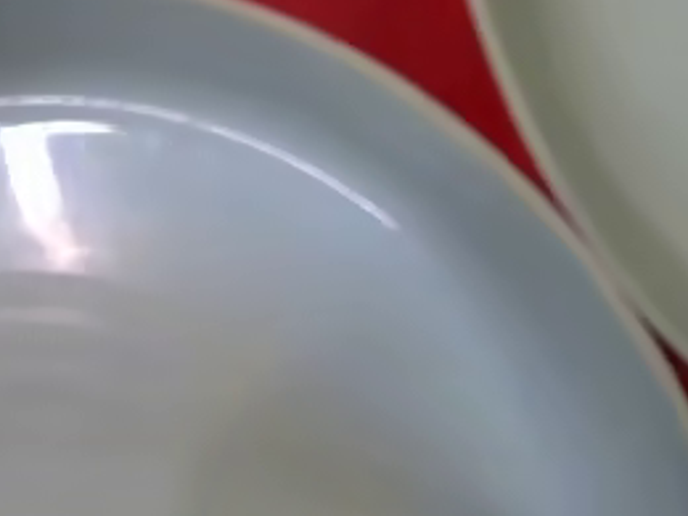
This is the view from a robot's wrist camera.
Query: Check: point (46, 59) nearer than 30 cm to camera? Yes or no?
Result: Yes
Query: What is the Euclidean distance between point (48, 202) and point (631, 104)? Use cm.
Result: Measured in 3D, the distance from point (48, 202) to point (631, 104) is 7.9 cm.
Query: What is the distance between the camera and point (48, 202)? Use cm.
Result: In camera coordinates, point (48, 202) has a depth of 12.0 cm.
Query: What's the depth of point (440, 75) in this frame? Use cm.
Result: Relative to the camera, point (440, 75) sits at a depth of 11.7 cm.
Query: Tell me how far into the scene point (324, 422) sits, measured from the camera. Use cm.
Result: From the viewpoint of this photo, point (324, 422) is 11.5 cm away.
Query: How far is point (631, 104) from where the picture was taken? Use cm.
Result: In this image, the depth of point (631, 104) is roughly 11.3 cm.
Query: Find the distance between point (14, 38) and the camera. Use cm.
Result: From the lens, point (14, 38) is about 11.7 cm away.
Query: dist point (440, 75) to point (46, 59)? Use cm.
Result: The actual distance between point (440, 75) and point (46, 59) is close to 5.3 cm.
